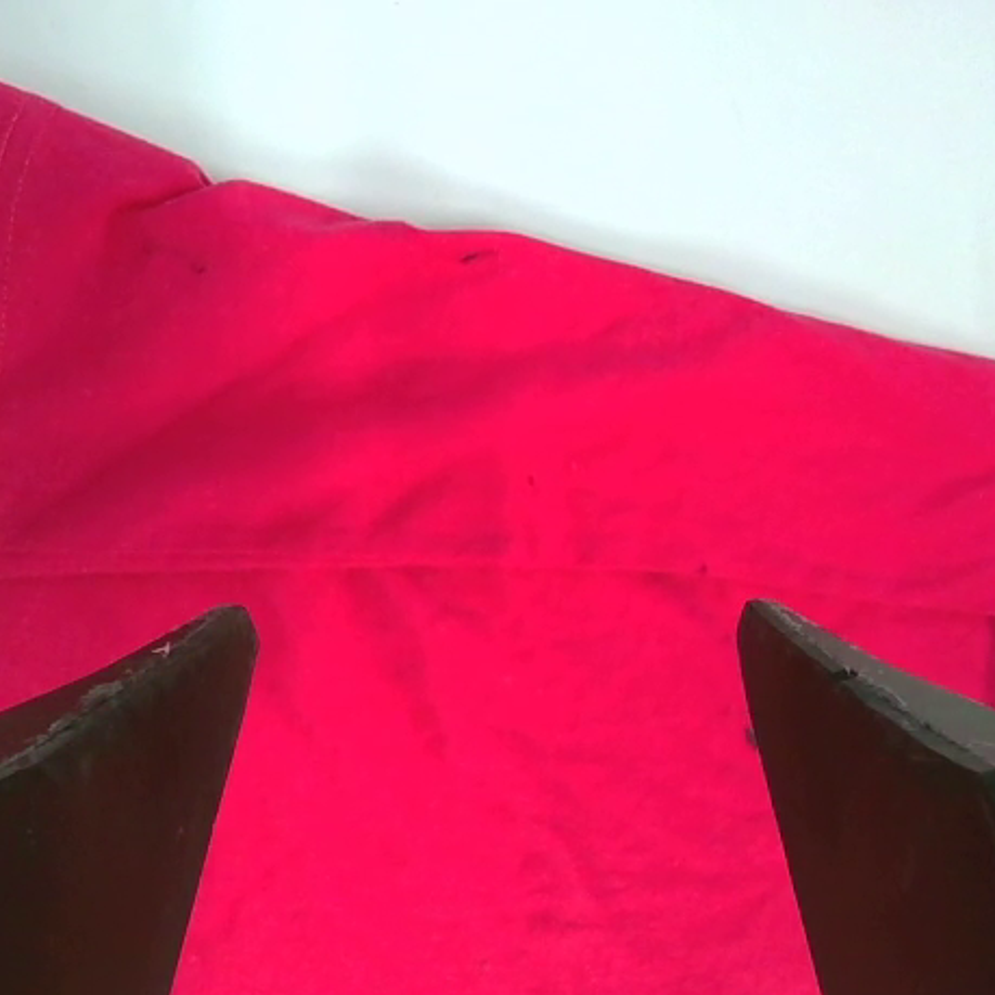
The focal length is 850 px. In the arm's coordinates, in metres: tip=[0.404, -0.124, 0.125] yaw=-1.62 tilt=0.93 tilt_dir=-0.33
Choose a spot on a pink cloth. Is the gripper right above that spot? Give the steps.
Pink cloth: pixel (495, 499)
Going straight down, the gripper lands at: (369, 587)
Error right in the picture ≈ 0.039 m
Error up in the picture ≈ 0.026 m
Picture right, in the arm's axes = (cos(yaw), sin(yaw)) = (cos(-1.62), sin(-1.62)) = (-0.049, -0.999)
Picture up, in the arm's axes = (-sin(yaw), cos(yaw)) = (0.999, -0.049)
Move = error right × picture right + error up × picture up = 0.039 × (-0.049, -0.999) + 0.026 × (0.999, -0.049) = (0.024, -0.040) m
Goal = tip + move = (0.404, -0.124) + (0.024, -0.040) = (0.428, -0.164) m
Distance to move = √(0.024² + (-0.040)²) = 0.047 m
Lined up (within 0.02 m)? 0.047 ≥ 0.02, so no
